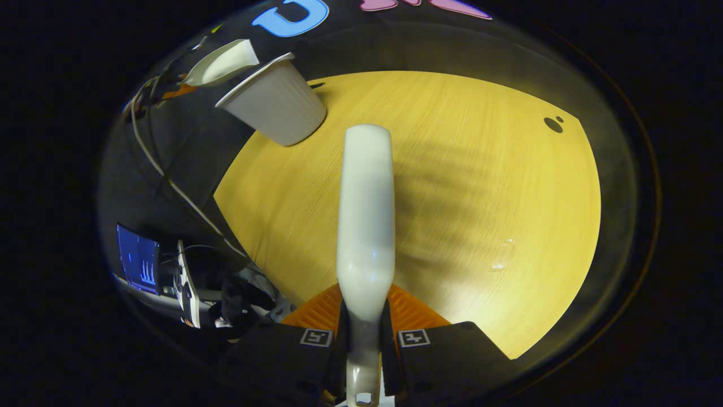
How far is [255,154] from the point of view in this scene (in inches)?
18.07

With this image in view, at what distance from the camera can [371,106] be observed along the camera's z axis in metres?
0.343

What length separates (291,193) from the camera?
0.345 metres

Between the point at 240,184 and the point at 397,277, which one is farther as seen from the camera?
the point at 240,184

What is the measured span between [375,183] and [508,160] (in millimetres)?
263

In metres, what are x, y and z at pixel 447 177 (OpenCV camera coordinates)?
(0.127, -0.051, 0.246)

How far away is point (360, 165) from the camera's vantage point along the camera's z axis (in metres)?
0.102

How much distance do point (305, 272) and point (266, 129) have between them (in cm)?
34.5

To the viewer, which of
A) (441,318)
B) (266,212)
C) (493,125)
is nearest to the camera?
(441,318)

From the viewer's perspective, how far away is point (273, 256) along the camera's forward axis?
325mm

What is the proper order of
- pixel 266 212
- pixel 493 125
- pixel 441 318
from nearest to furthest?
pixel 441 318 < pixel 493 125 < pixel 266 212

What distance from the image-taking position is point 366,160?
10.3cm

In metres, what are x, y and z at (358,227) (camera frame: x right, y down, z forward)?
(-0.002, 0.012, 0.094)

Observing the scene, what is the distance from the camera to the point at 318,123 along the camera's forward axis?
0.367 metres

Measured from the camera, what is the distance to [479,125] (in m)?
0.242

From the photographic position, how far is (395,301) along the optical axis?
0.106 meters

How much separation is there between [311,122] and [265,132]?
109 mm

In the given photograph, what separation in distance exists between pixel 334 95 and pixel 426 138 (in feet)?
1.036

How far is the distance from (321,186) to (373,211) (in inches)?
9.60

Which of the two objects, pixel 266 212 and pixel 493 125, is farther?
pixel 266 212

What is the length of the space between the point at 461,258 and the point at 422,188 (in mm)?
127

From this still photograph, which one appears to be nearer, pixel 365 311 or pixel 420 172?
pixel 365 311

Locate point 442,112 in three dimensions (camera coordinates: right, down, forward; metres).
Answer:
(0.154, -0.209, 0.276)
